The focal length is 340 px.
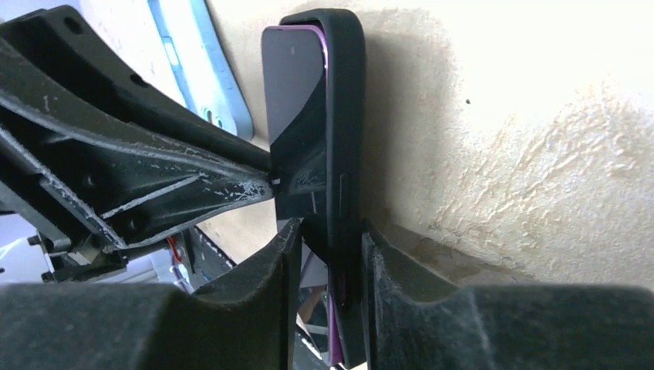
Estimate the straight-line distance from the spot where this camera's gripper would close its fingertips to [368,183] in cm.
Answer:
2.5

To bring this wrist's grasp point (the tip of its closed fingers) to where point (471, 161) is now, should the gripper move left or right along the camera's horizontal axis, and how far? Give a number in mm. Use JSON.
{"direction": "right", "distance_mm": 47}

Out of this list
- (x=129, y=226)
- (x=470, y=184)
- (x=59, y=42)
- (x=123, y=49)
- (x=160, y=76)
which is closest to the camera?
(x=470, y=184)

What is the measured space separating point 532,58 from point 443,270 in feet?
0.27

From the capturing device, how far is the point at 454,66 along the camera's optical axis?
10.4 centimetres

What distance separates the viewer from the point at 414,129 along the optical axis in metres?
0.12

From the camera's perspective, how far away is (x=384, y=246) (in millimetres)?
107

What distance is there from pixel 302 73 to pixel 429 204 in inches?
2.73

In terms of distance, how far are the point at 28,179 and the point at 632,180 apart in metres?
0.21

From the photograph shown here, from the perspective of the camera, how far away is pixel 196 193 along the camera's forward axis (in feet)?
0.54

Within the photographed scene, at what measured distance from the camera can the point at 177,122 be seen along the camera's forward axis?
16.0 cm

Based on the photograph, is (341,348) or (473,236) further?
(341,348)

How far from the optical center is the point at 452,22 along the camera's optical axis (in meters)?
0.10

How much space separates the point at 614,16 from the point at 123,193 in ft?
0.60

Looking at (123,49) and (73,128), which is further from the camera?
(123,49)

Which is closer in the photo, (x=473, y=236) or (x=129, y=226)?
(x=473, y=236)

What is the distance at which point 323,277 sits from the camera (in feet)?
0.48

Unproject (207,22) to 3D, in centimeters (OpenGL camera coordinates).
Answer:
(-7.9, 10.6, -20.9)

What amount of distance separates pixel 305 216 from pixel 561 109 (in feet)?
0.33

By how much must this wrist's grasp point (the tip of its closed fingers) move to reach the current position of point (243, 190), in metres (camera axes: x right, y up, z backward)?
(-0.042, 0.015, -0.013)

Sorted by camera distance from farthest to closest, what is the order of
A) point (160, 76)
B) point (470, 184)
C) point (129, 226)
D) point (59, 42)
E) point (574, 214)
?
point (160, 76), point (129, 226), point (59, 42), point (470, 184), point (574, 214)

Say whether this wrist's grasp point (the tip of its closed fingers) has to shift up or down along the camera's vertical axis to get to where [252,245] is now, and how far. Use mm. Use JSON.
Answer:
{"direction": "down", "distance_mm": 31}

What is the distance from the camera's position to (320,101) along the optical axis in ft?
0.40

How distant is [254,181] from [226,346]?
0.381 ft

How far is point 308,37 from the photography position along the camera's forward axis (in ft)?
0.38

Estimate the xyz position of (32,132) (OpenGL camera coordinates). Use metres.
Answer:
(-0.117, 0.022, -0.129)

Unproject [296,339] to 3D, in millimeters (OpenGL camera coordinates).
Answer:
(-29, -119, -266)
